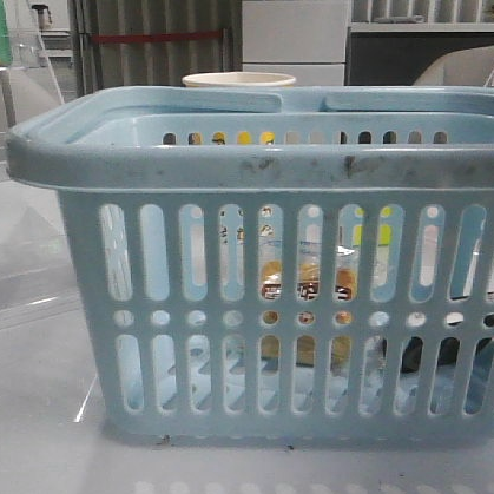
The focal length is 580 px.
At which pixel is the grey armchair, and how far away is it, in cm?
(473, 65), 162.8 cm
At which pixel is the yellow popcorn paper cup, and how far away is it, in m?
(235, 79), 0.680 m
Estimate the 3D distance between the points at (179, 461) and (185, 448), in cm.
1.2
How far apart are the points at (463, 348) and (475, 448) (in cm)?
7.5
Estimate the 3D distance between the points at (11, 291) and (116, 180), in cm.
34.0
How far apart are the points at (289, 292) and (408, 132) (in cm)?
22.1
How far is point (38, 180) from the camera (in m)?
0.257
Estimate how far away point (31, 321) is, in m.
0.490
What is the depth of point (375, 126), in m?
0.449
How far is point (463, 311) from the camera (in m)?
0.299
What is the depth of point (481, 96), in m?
0.436
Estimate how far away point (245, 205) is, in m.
0.274
